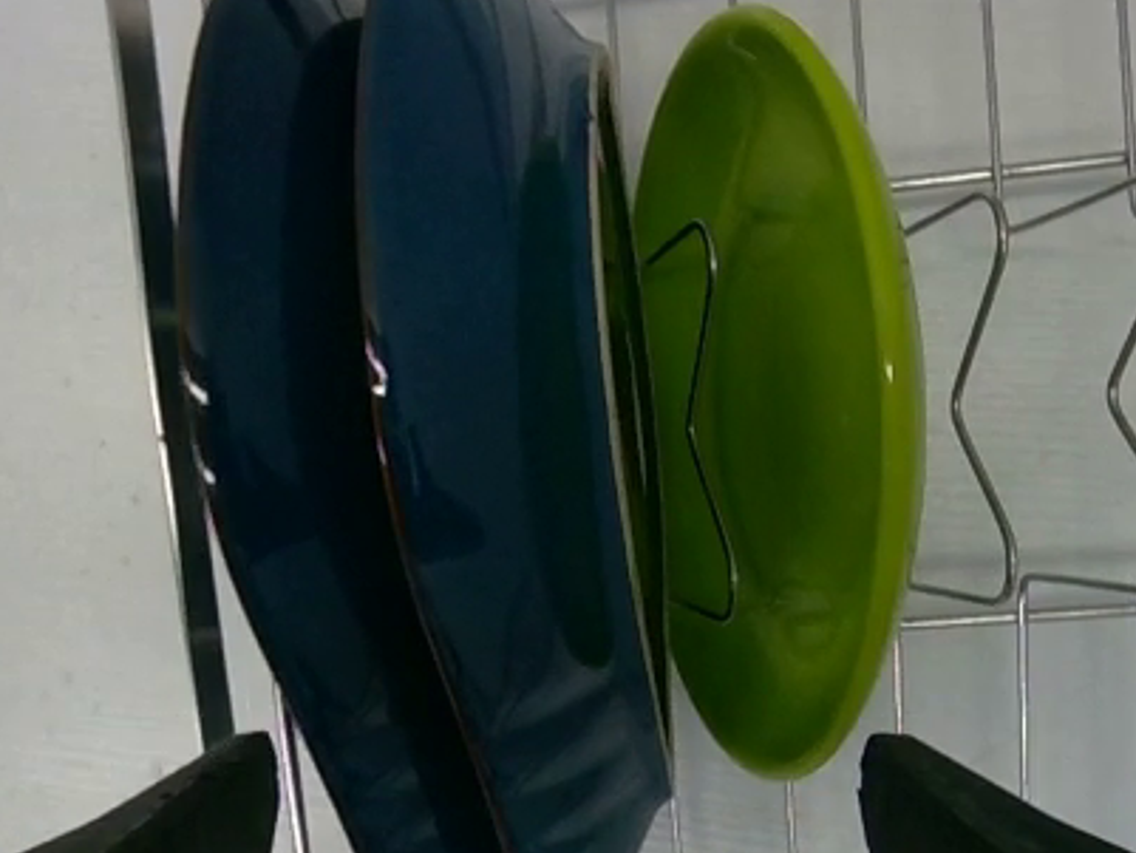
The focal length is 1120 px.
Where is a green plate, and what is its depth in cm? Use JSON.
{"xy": [791, 386], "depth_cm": 21.1}
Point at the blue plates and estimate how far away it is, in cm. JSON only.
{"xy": [466, 437], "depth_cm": 17.4}
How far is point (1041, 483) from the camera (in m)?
0.296
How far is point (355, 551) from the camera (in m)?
0.184
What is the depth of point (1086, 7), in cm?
28.0
